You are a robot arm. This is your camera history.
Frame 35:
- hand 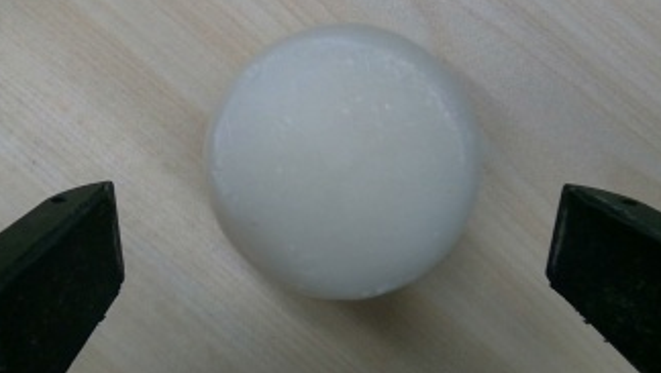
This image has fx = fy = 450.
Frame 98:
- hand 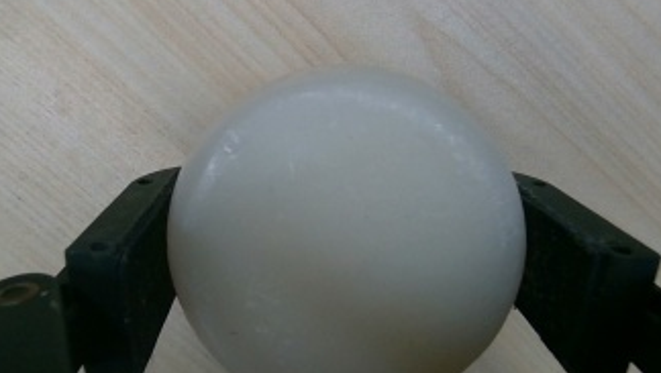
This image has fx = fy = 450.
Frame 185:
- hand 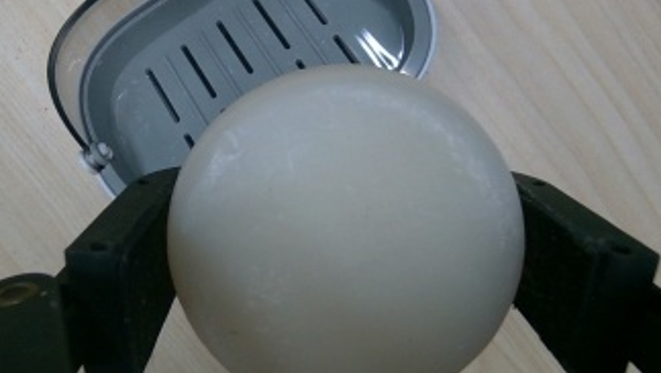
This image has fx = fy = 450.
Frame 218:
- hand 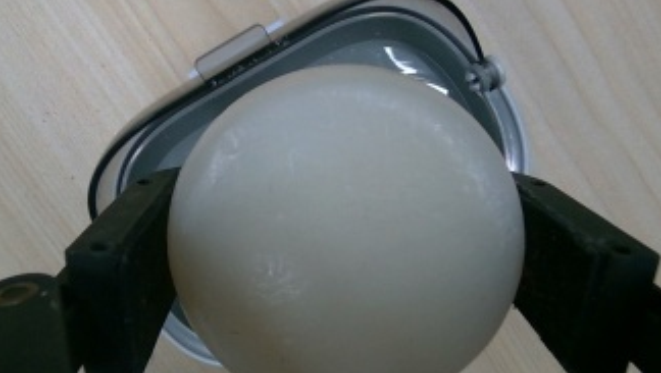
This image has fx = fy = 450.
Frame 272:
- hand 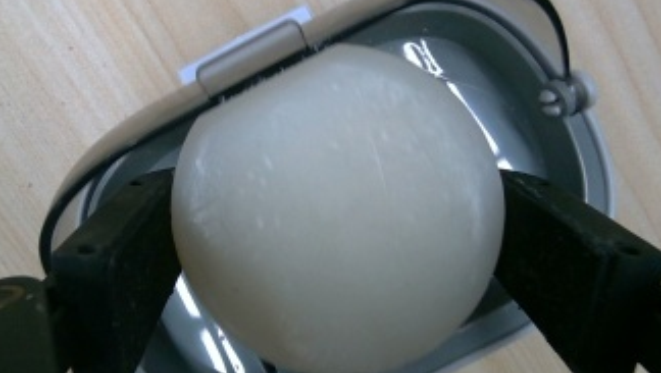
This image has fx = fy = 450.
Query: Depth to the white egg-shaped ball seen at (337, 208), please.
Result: 2.9 inches.
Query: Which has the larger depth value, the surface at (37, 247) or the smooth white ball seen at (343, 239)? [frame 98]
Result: The surface at (37, 247).
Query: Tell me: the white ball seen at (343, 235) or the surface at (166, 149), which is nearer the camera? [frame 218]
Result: The white ball seen at (343, 235).
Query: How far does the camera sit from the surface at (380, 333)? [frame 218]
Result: 3.1 inches.
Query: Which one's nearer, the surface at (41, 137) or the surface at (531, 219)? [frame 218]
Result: The surface at (531, 219).
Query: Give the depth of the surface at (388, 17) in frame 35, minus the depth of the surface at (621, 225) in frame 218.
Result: -2.5 inches.
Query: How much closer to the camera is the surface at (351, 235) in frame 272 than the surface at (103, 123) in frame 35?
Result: 2.3 inches.
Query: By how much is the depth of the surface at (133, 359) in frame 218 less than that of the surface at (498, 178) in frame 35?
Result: 2.6 inches.
